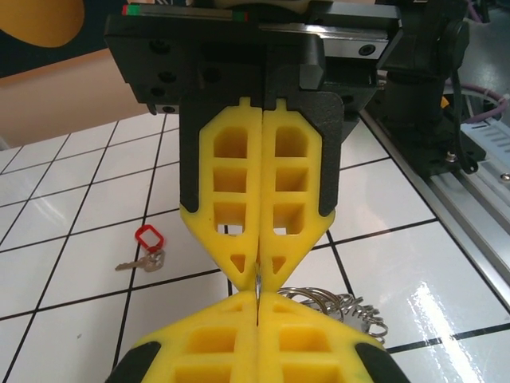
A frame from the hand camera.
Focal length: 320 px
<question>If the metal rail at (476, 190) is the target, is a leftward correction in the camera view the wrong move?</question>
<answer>yes</answer>
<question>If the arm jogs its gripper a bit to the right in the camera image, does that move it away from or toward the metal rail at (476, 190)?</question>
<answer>toward</answer>
